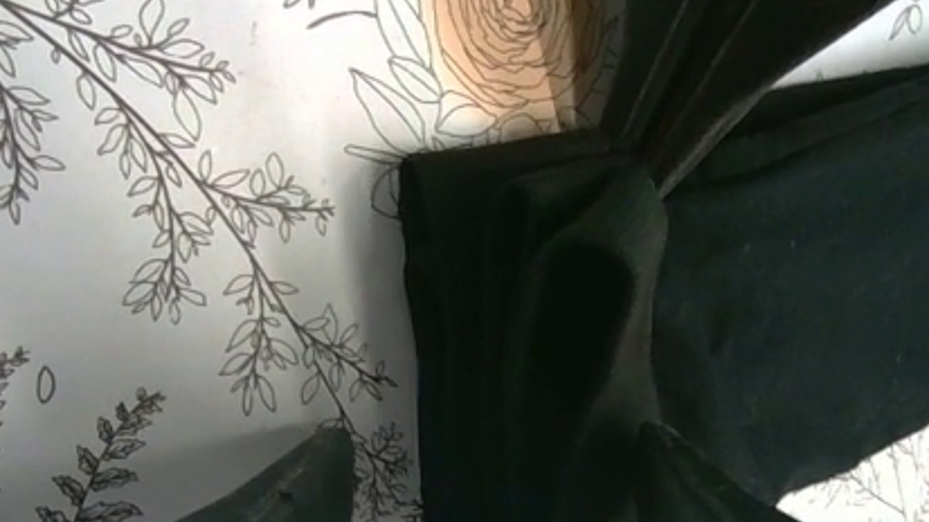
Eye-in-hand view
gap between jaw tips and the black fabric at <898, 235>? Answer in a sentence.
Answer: The straight-line distance between the gripper tips and the black fabric at <898, 235> is 4.8 inches.
